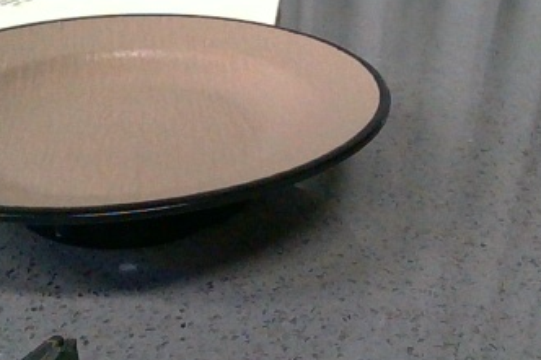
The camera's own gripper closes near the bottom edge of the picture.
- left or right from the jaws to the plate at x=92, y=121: left
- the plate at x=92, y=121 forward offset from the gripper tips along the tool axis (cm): 21
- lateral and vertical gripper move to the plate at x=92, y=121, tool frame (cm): left by 10, down by 5
